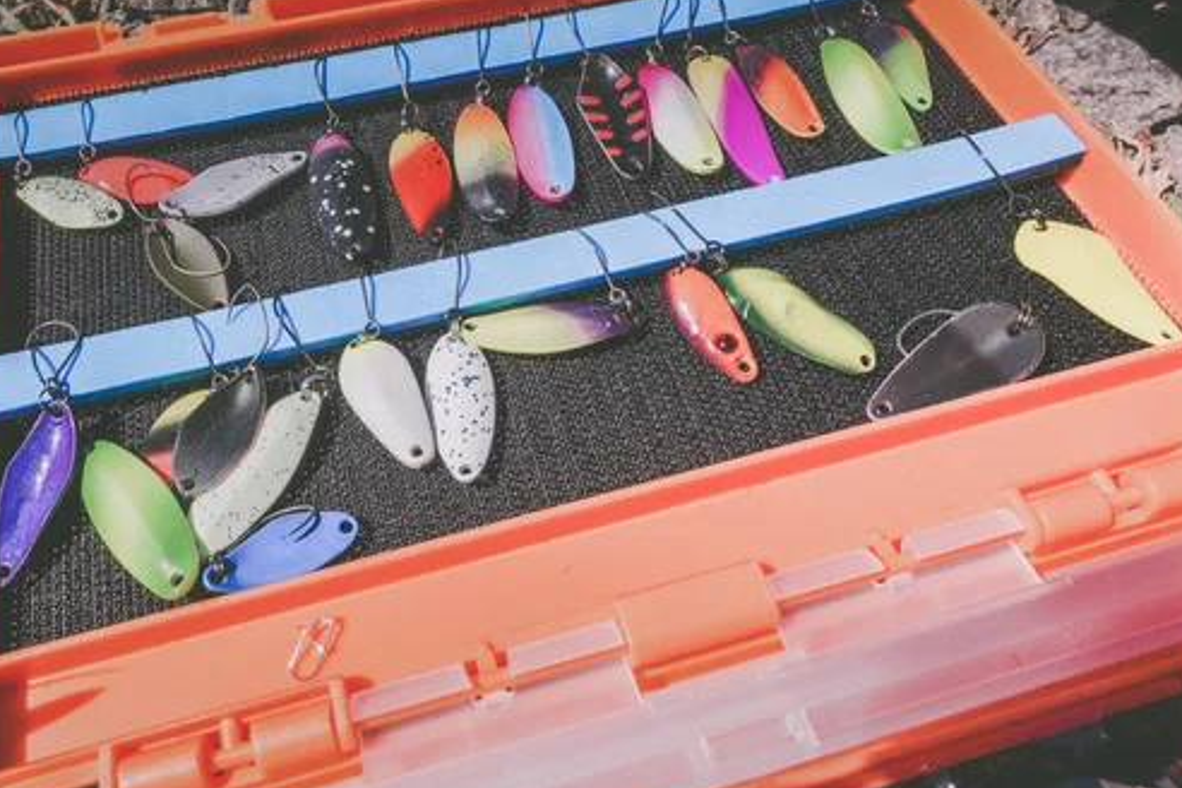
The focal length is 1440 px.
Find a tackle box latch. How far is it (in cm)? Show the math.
Location: (700, 623)
Opposite edges: (628, 647), (774, 601)
Size in pixels = √((774 − 628)² + (647 − 601)²) = 153 px
Real size ≈ 2.3 cm
Distance from the camera = focal length × real size / size in pixels = 1440 × 2.3 / 153 = 21.6 cm
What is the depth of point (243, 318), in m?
0.256
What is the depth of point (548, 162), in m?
0.280
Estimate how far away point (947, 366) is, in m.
0.252
